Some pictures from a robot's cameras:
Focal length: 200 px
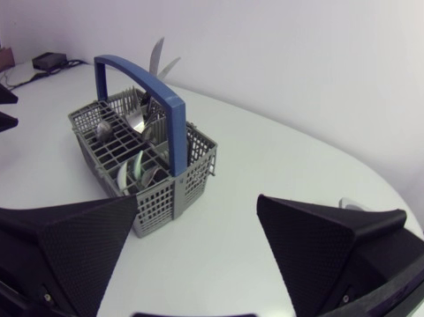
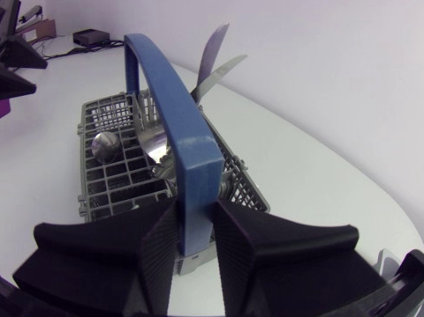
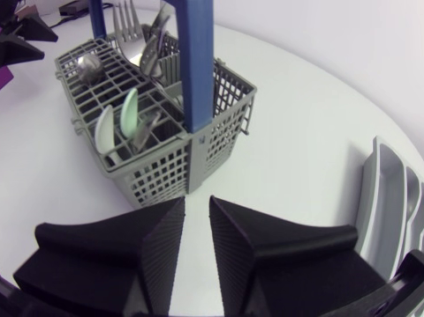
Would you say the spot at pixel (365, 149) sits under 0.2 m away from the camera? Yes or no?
no
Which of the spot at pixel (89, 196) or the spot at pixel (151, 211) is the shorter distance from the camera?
the spot at pixel (151, 211)
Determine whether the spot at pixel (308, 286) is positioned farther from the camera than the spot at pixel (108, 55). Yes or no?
no
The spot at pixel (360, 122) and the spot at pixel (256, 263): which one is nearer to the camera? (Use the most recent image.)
the spot at pixel (256, 263)
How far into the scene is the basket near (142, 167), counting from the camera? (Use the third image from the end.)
0.235 m
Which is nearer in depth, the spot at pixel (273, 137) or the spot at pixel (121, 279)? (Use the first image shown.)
the spot at pixel (121, 279)
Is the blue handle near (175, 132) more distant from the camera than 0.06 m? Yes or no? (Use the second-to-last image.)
yes
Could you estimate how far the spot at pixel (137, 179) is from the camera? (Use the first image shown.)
0.225 m
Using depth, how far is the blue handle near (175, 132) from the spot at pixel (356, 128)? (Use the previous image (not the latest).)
0.517 m
